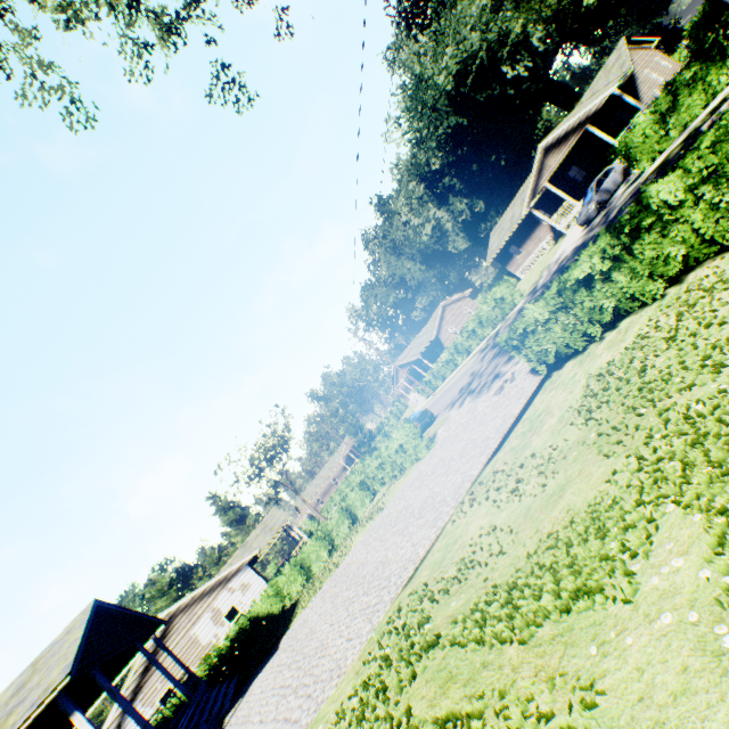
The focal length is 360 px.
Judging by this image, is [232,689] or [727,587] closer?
[727,587]

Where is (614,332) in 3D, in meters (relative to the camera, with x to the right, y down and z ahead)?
(6.23, -0.81, 9.09)

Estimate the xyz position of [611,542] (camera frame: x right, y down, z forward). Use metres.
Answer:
(2.55, 1.84, 3.76)

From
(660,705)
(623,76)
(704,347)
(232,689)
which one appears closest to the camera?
(660,705)

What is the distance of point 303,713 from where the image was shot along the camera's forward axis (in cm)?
698

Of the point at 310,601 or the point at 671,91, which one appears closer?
the point at 310,601

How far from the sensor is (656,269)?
8.02m

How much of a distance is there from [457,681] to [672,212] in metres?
8.51

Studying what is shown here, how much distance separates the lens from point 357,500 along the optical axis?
26953 millimetres

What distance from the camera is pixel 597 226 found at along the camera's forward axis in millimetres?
21922

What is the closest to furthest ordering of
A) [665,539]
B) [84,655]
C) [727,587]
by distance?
[727,587], [665,539], [84,655]

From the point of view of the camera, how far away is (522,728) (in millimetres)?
2709

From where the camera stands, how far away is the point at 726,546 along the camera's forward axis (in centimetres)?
271

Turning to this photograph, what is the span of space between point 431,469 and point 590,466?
1044 cm

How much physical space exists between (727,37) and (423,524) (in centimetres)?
2393

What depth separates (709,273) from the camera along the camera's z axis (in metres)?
6.97

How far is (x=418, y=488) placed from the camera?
1461 cm

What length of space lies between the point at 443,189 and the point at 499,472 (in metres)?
56.6

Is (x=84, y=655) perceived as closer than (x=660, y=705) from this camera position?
No

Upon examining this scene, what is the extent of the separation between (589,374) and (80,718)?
15.8m

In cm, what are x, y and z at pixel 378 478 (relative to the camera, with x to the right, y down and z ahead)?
(108, 872, 2777)

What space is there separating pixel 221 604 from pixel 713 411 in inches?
1136

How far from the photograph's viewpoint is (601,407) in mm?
6867
